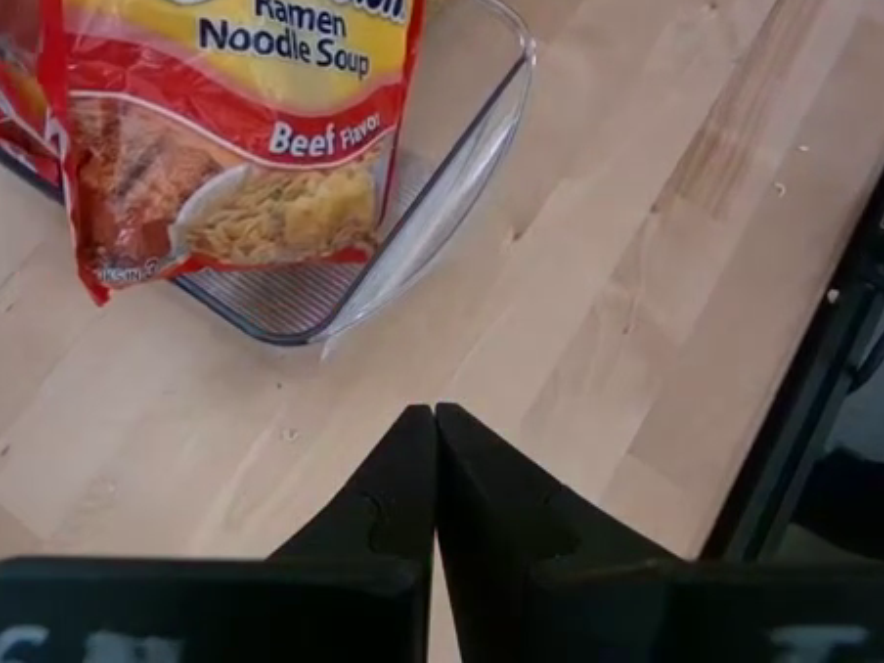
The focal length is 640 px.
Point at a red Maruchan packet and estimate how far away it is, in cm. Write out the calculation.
Location: (239, 57)
Opposite edges: (67, 131), (397, 131)
Size in pixels = 397 - 67 = 330 px
Actual size ≈ 10.4 cm
Depth = focal length × actual size / size in pixels = 640 × 10.4 / 330 = 20.2 cm
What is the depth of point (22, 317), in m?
0.29
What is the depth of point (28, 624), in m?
0.04
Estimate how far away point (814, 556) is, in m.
0.28
